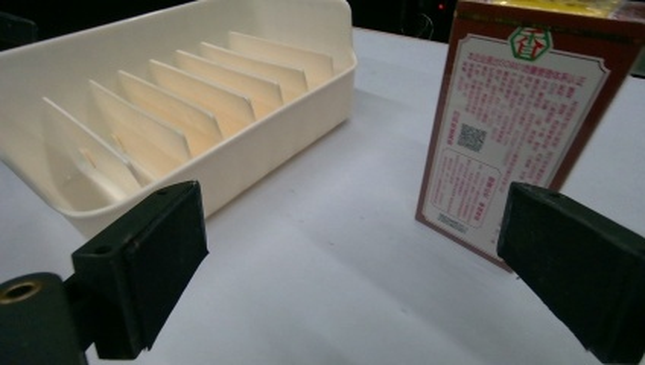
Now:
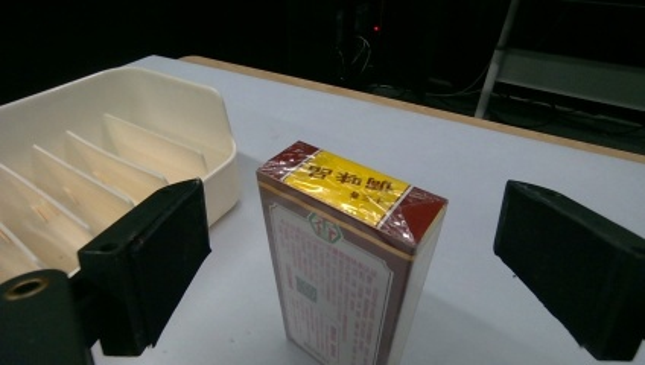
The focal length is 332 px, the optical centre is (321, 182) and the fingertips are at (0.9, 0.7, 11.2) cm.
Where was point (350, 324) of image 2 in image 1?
[519, 164]
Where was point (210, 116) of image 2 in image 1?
[333, 29]
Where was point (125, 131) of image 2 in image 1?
[250, 46]
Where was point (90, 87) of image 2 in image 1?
[222, 3]
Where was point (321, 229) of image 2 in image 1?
[524, 47]
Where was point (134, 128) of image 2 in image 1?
[260, 41]
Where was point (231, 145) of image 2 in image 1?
[352, 57]
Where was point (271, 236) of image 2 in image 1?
[447, 81]
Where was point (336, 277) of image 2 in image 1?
[522, 105]
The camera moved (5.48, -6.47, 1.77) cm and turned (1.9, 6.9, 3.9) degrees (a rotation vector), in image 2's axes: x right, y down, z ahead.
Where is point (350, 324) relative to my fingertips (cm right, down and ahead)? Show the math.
Match in image 1: (519, 164)
Lens distortion: small
With the camera's turn undone = (519, 164) rotated by (-1.9, -6.9, -3.9) degrees = (467, 165)
Parallax in y = 165 - 324 = -159 px
Pixels from centre = 165 - 182 = -17 px
Depth = (focal length × move down - pixels from centre × move ahead) / parallax = (332 × (-6.47) - (-17) × 1.77) / (-159) = (-2148.04 - (-30.09)) / (-159) = -2117.95 / (-159) = 13.3 cm
Right of the camera = (x - centre x) × depth / focal length = (350 - 321) × 13.3 / 332 = 1.2 cm
Down from the camera = (y - centre y) × depth / focal length = (324 - 182) × 13.3 / 332 = 5.7 cm
From the fingertips = (right, down, depth) - fingertips = (1.2, 5.7, 13.3) - (0.9, 0.7, 11.2) = (0.3, 5.0, 2.1) cm
Between the fingers? no
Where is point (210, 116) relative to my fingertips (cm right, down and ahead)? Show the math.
Match in image 1: (333, 29)
Lens distortion: small
With the camera's turn undone = (333, 29) rotated by (-1.9, -6.9, -3.9) degrees = (283, 42)
Parallax in y = 42 - 116 = -74 px
Pixels from centre = 42 - 182 = -140 px
Depth = (focal length × move down - pixels from centre × move ahead) / parallax = (332 × (-6.47) - (-140) × 1.77) / (-74) = (-2148.04 - (-247.8)) / (-74) = -1900.24 / (-74) = 25.7 cm
Right of the camera = (x - centre x) × depth / focal length = (210 - 321) × 25.7 / 332 = -8.6 cm
Down from the camera = (y - centre y) × depth / focal length = (116 - 182) × 25.7 / 332 = -5.1 cm
From the fingertips = (right, down, depth) - fingertips = (-8.6, -5.1, 25.7) - (0.9, 0.7, 11.2) = (-9.5, -5.8, 14.5) cm
Between the fingers? no
